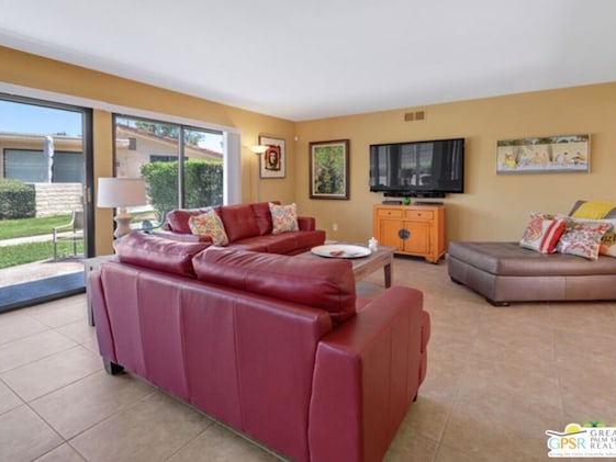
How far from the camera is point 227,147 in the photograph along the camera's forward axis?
18.2 ft

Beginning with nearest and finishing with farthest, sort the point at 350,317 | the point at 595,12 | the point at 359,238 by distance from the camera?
the point at 350,317 → the point at 595,12 → the point at 359,238

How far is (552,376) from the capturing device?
7.38 ft

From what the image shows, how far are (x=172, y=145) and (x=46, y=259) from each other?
2045 mm

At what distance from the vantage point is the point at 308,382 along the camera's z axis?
4.10ft

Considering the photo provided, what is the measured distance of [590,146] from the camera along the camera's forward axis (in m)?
4.64

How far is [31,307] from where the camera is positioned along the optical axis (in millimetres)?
3388

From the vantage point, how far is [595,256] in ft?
11.6

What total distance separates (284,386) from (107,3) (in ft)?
9.08

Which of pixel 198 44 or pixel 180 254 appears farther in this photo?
pixel 198 44

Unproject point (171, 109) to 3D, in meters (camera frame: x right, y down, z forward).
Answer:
(-1.76, -1.57, 4.63)

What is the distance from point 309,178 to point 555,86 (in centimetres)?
387

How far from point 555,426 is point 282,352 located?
145cm

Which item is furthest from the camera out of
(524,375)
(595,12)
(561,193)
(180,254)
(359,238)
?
(359,238)

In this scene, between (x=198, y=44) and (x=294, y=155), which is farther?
(x=294, y=155)

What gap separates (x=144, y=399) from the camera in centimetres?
195

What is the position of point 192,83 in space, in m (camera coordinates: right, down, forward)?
(-1.39, -1.77, 4.34)

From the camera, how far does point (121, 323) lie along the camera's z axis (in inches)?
77.8

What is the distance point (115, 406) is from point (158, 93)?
12.4ft

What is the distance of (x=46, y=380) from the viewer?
2141mm

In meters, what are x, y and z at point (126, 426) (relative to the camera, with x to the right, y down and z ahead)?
(-0.88, 0.95, 1.73)

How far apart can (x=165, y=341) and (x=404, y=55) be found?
3.30 meters

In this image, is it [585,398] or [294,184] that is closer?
[585,398]
